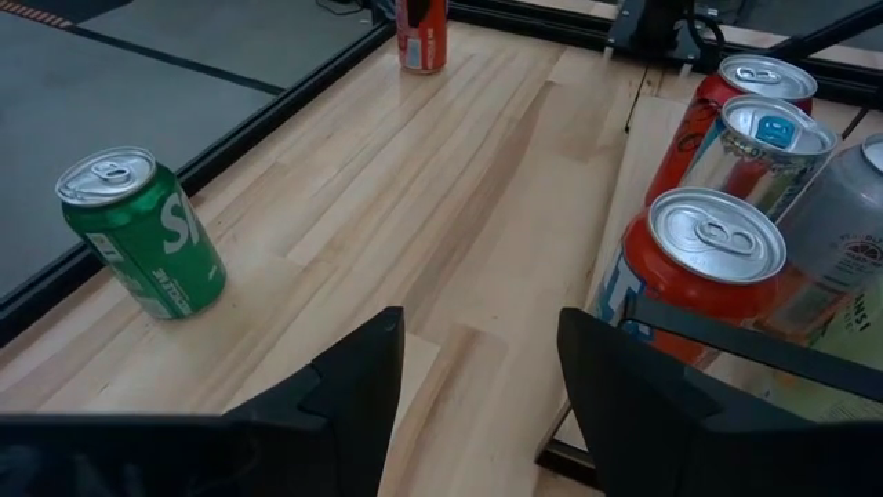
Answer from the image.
**A tight bounding box around the red can at pixel 700,256 must grow to also include the green can at pixel 127,207. Which side edge has to be pushed outward, the left or right one?
A. right
B. left**
B

**If both were the same real size, which would look smaller in the photo: the red can at pixel 700,256 or the green can at pixel 127,207?
A. the red can
B. the green can**
B

**If the green can at pixel 127,207 got shoved toward the blue-topped can at pixel 767,145, would it move to the right from the camera's view?
A. yes
B. no**
A

**Where would the blue-topped can at pixel 767,145 land, top or bottom, once the image is given a quarter-turn counterclockwise?
A. top
B. bottom**
A

